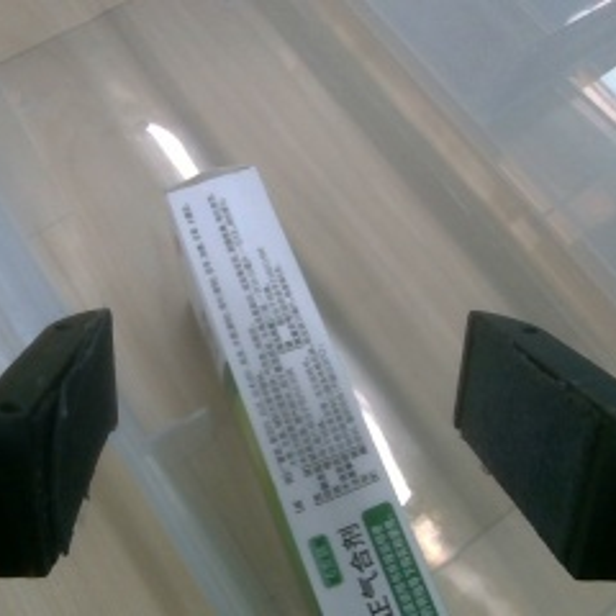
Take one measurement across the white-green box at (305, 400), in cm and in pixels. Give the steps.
Real span ~ 2.7 cm
Edge pixels: (250, 424), (349, 382)
Apparent span = sqrt((349 - 250)**2 + (424 - 382)**2) = 108 px
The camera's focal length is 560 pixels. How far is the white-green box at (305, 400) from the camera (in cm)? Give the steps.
Distance from the camera = focal length * real span / apparent span = 560 * 2.7 / 108 = 14.0 cm
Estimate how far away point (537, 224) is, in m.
0.261
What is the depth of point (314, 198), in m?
0.262
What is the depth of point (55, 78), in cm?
27.8
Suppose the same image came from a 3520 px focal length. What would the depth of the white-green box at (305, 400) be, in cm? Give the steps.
Distance from the camera = focal length * real span / apparent span = 3520 * 2.7 / 108 = 88.0 cm
